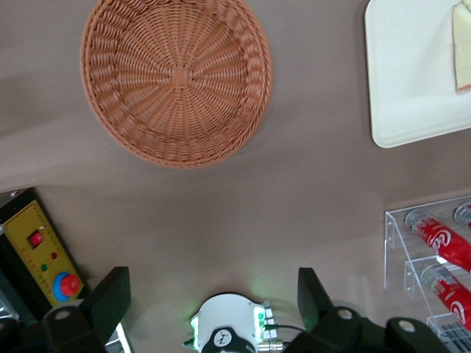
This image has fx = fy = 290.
### How far would the fingers have to move in a straight line to touch the basket at (177, 77)?
a: 39.2 centimetres
b: 18.1 centimetres
c: 26.6 centimetres
a: 39.2 centimetres

